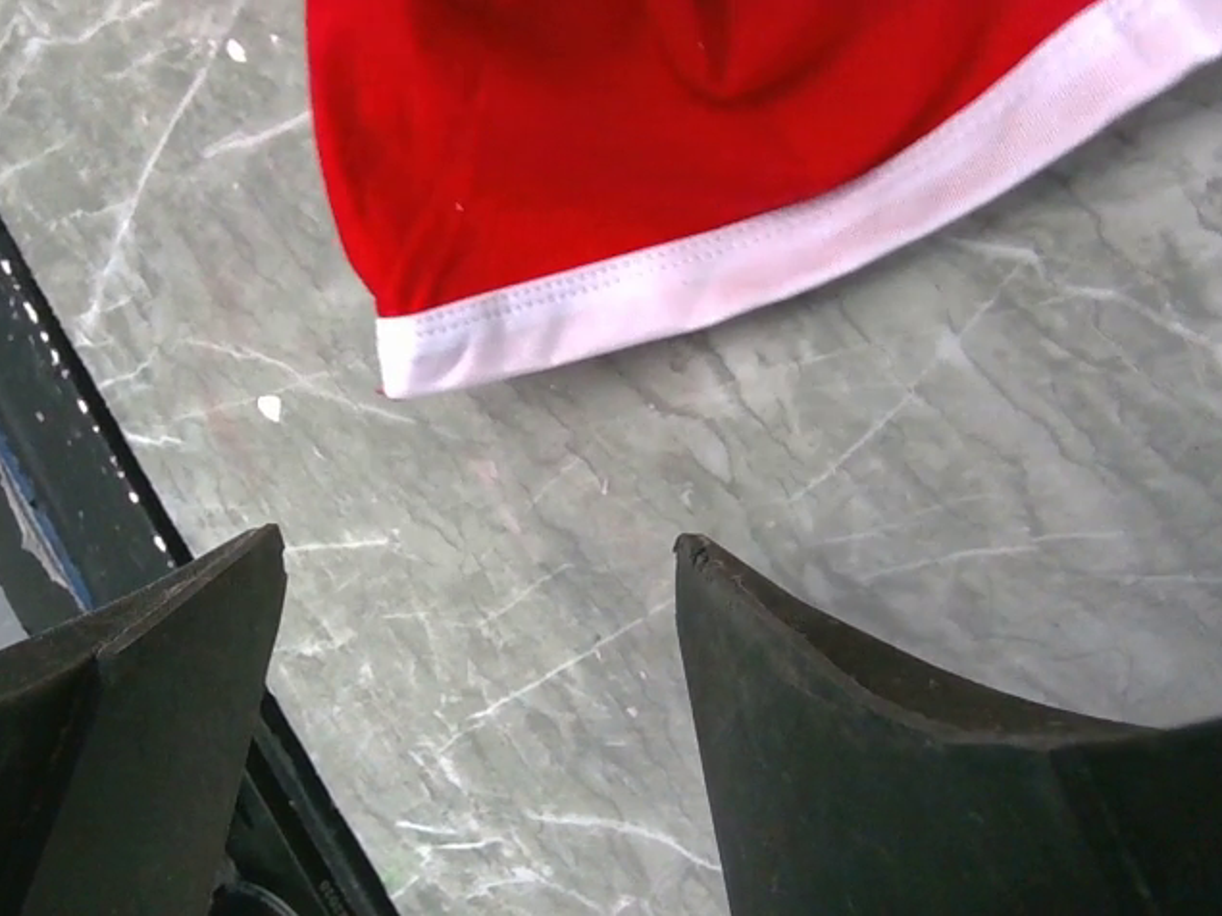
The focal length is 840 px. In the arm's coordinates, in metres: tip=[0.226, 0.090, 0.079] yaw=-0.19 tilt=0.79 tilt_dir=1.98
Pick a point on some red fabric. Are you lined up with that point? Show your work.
Red fabric: pixel (559, 127)
Where the gripper would land, going straight down: (627, 464)
Offset right in the image ≈ -0.008 m
Offset up in the image ≈ 0.077 m
Image right, in the arm's axes = (cos(yaw), sin(yaw)) = (cos(-0.19), sin(-0.19)) = (0.982, -0.189)
Image up, in the arm's axes = (-sin(yaw), cos(yaw)) = (0.189, 0.982)
Move = offset right * image right + offset up * image up = -0.008 * (0.982, -0.189) + 0.077 * (0.189, 0.982) = (0.007, 0.077) m
Target = tip + move = (0.226, 0.090) + (0.007, 0.077) = (0.233, 0.167) m
Distance to move = sqrt(0.007^2 + 0.077^2) = 0.077 m
Lined up (within 0.02 m)? 0.077 >= 0.02, so no
